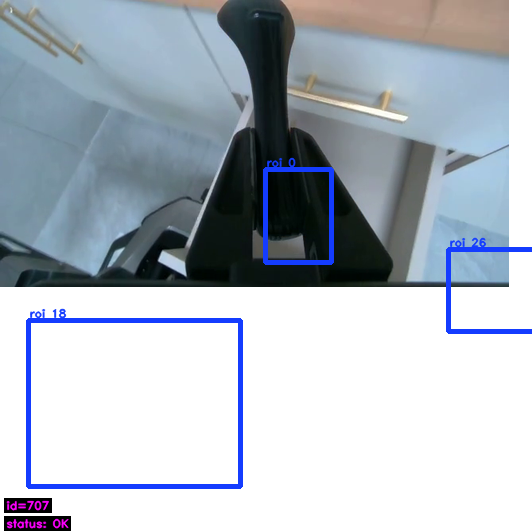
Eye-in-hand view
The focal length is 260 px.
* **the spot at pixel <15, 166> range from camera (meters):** 0.960
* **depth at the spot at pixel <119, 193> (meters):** 1.179
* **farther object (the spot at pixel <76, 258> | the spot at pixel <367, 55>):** spot at pixel <76, 258>
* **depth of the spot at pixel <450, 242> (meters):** 0.818
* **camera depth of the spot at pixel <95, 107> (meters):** 1.172
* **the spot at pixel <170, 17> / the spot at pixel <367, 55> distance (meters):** 0.219
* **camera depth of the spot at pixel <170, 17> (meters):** 0.297
